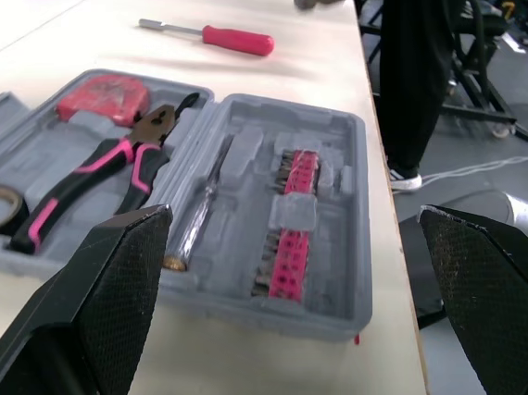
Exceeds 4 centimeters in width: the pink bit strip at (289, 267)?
no
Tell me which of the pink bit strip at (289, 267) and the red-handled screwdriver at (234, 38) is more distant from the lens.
the red-handled screwdriver
